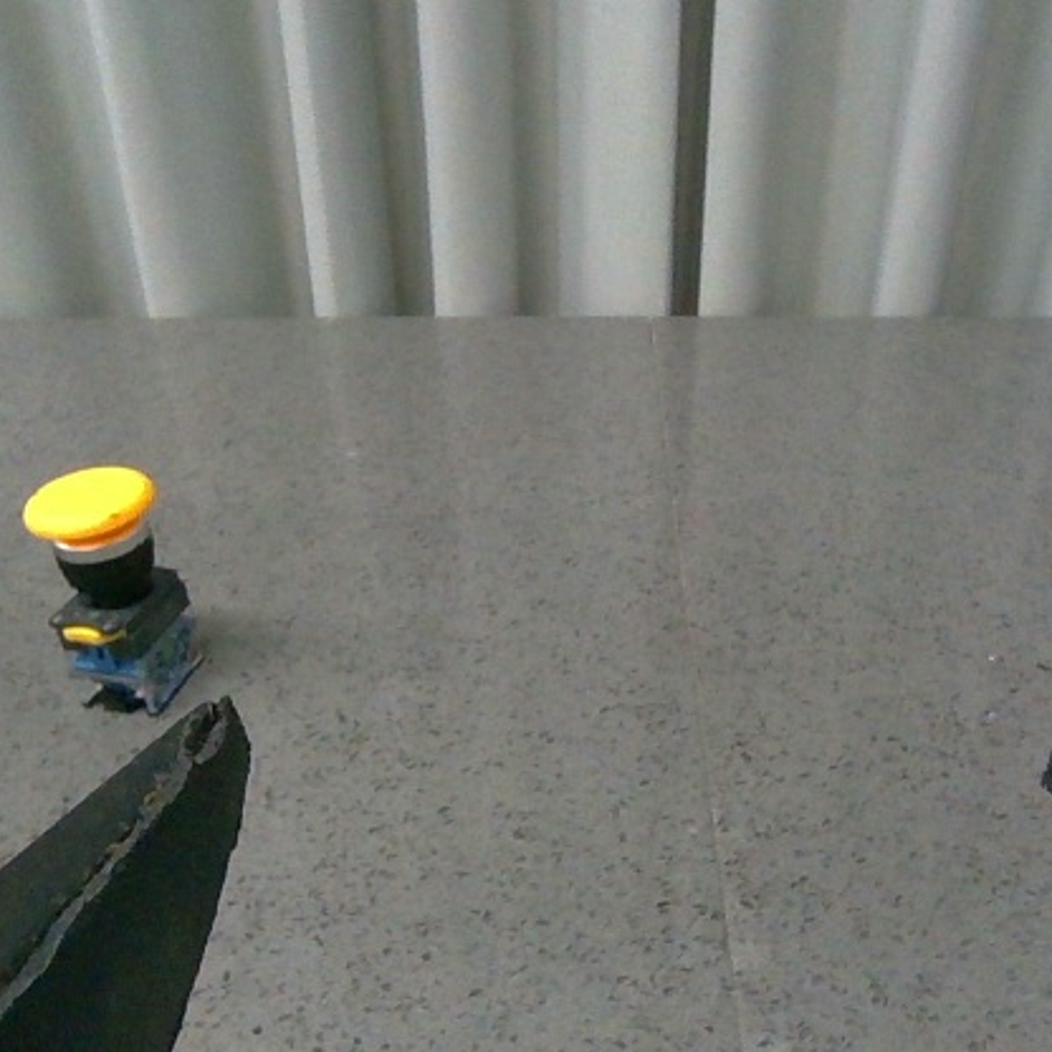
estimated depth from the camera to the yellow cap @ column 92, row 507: 31 centimetres
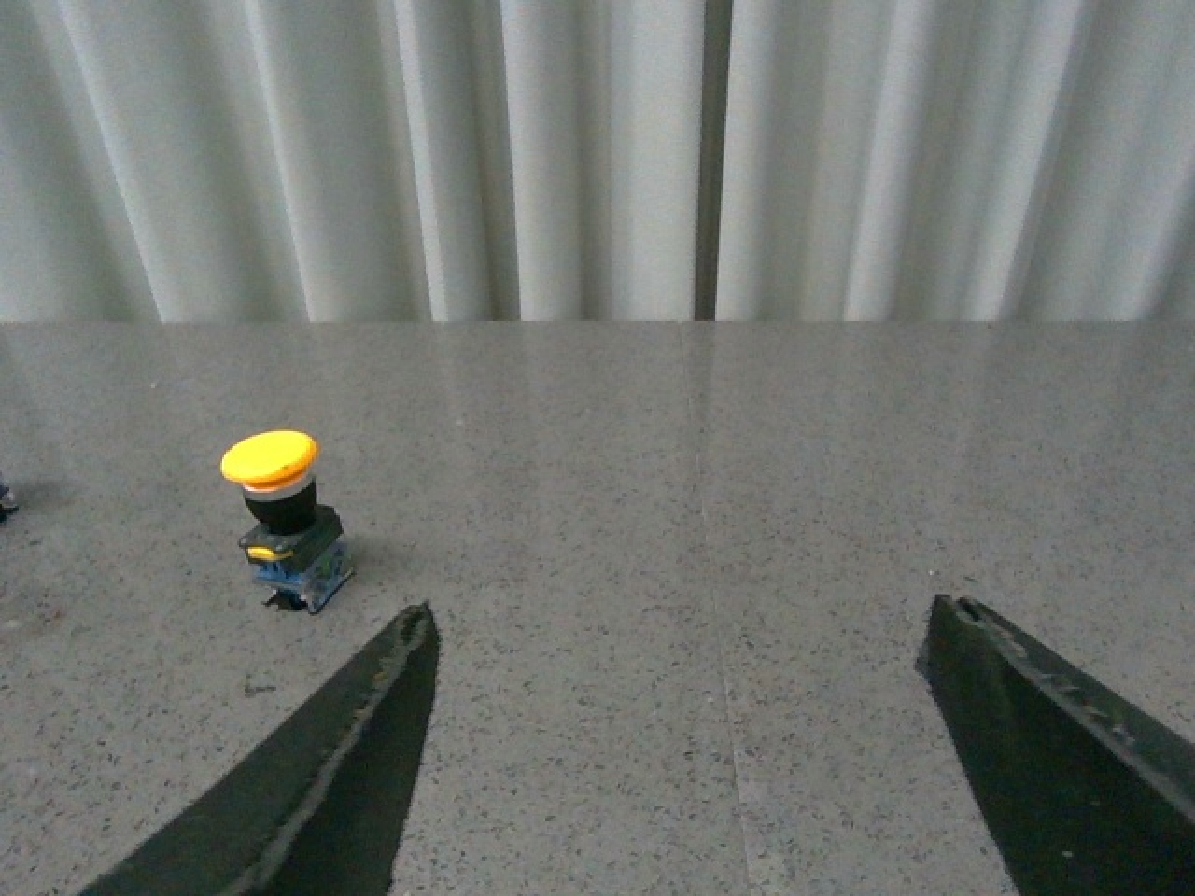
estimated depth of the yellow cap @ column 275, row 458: 31 centimetres
